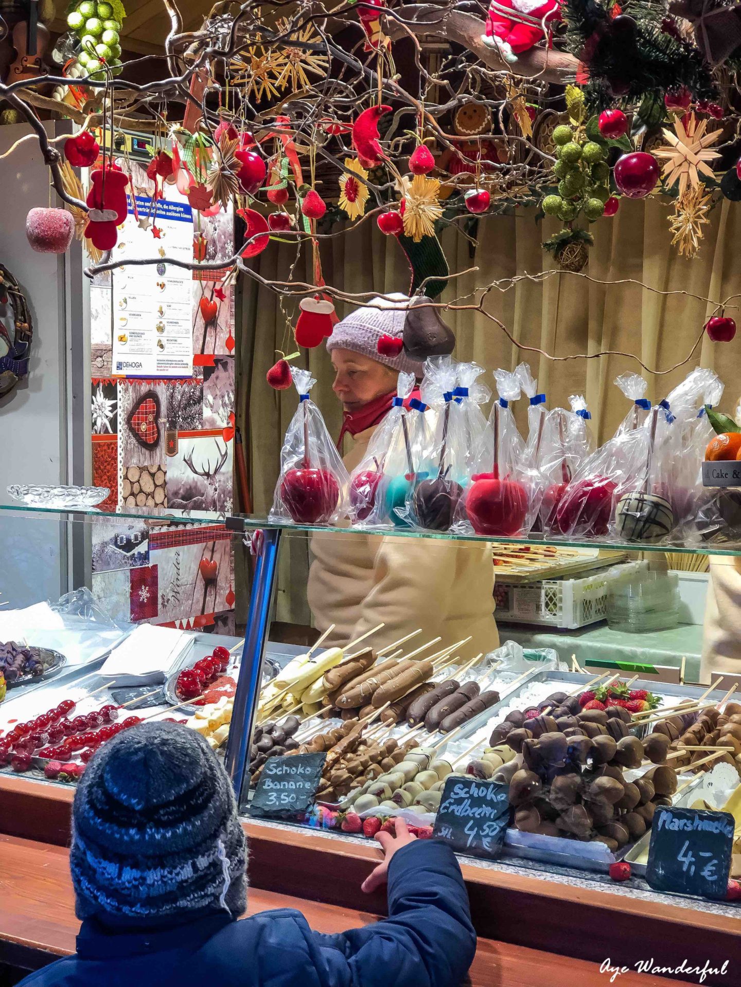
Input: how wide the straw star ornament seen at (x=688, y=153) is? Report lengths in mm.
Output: 72 mm.
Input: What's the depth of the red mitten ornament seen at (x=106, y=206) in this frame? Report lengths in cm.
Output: 184.3 cm.
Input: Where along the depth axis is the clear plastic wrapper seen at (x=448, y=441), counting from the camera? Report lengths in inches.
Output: 75.7 in.
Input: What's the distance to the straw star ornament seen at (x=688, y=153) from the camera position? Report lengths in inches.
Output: 69.5 in.
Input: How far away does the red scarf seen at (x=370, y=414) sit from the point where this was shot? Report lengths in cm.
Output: 286.3 cm.
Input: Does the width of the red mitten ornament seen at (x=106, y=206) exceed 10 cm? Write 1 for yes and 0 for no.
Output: 0
